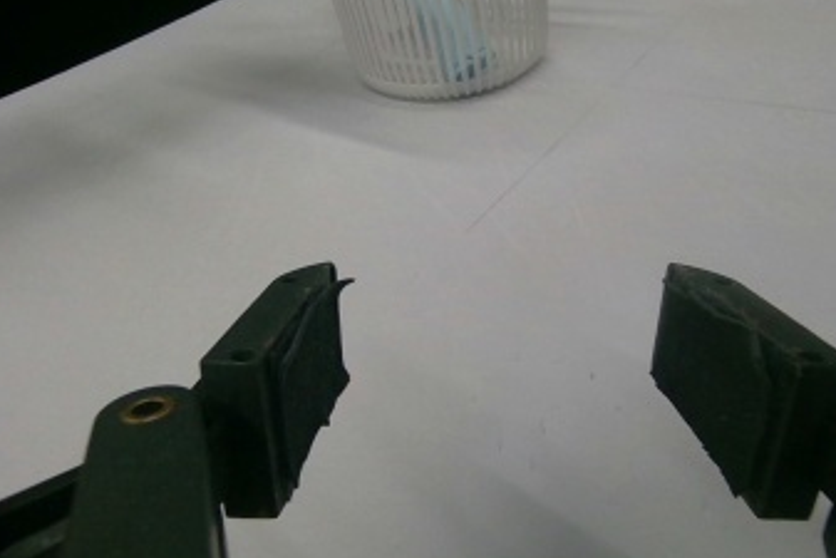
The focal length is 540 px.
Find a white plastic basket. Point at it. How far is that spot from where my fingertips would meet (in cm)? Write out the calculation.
Where the fingertips would meet: at (498, 318), depth ~ 11.2 cm
White plastic basket: at (442, 45), depth ~ 28.0 cm
Forward = object depth - fingertip depth = 28.0 - 11.2 = 16.8 cm
Right of the fingertips ~ -1.5 cm
Down from the fingertips ~ -13.2 cm
Straight-line distance = sqrt(forward**2 + right**2 + down**2) = sqrt(16.8**2 + (-1.5)**2 + (-13.2)**2) = 21.4 cm
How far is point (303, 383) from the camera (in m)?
0.079
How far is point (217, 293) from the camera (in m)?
0.220
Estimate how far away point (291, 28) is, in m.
0.467
